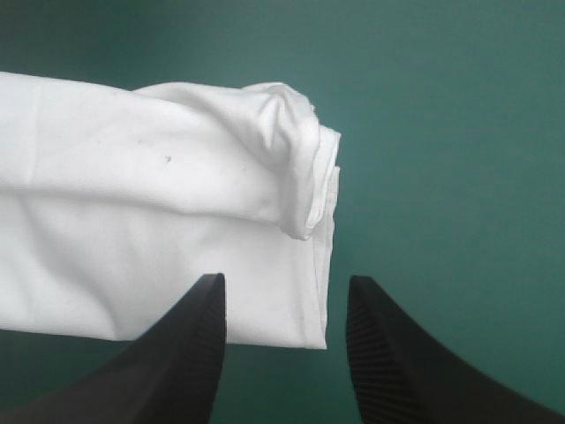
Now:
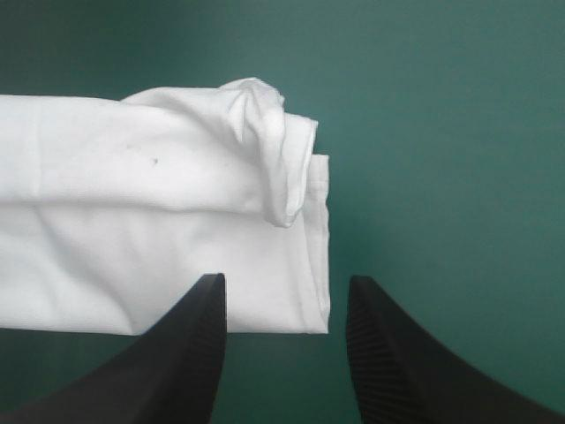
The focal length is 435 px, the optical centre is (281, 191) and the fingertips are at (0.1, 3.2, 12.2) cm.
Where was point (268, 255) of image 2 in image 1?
[273, 266]
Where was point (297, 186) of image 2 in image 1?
[317, 198]
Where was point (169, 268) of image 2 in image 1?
[168, 272]
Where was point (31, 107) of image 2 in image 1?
[32, 88]
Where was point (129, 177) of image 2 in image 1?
[137, 174]
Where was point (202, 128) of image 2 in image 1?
[224, 129]
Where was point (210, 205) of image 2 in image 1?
[223, 210]
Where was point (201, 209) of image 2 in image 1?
[212, 214]
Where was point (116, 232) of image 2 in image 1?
[113, 230]
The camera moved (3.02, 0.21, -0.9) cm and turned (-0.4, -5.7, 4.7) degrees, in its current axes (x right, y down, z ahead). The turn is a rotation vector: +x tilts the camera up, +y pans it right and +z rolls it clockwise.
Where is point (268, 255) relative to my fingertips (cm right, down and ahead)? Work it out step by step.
In image 1: (273, 266)
Lens distortion: small
Corrected for the turn = (273, 266) rotated by (0.4, 5.7, -4.7) degrees = (322, 262)
Disparity in x = 322 - 268 = 54 px
Pixels from centre = 322 - 281 = 41 px
Depth = (focal length × move right - pixels from centre × move ahead) / disparity = (435 × 3.02 - 41 × (-0.9)) / 54 = (1313.7 - (-36.9)) / 54 = 1350.6 / 54 = 25.0 cm
Right of the camera = (x - centre x) × depth / focal length = (268 - 281) × 25.0 / 435 = -0.7 cm
Down from the camera = (y - centre y) × depth / focal length = (255 - 191) × 25.0 / 435 = 3.7 cm
From the fingertips = (right, down, depth) - fingertips = (-0.7, 3.7, 25.0) - (0.1, 3.2, 12.2) = (-0.8, 0.5, 12.8) cm
Between the fingers? no
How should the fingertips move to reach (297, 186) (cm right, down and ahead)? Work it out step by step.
In image 1: (317, 198)
Lens distortion: small
Corrected for the turn = (317, 198) rotated by (0.4, 5.7, -4.7) degrees = (361, 190)
Disparity in x = 361 - 297 = 64 px
Pixels from centre = 361 - 281 = 80 px
Depth = (focal length × move right - pixels from centre × move ahead) / disparity = (435 × 3.02 - 80 × (-0.9)) / 64 = (1313.7 - (-72)) / 64 = 1385.7 / 64 = 21.7 cm
Right of the camera = (x - centre x) × depth / focal length = (297 - 281) × 21.7 / 435 = 0.8 cm
Down from the camera = (y - centre y) × depth / focal length = (186 - 191) × 21.7 / 435 = -0.2 cm
From the fingertips = (right, down, depth) - fingertips = (0.8, -0.2, 21.7) - (0.1, 3.2, 12.2) = (0.7, -3.4, 9.5) cm
Between the fingers? no
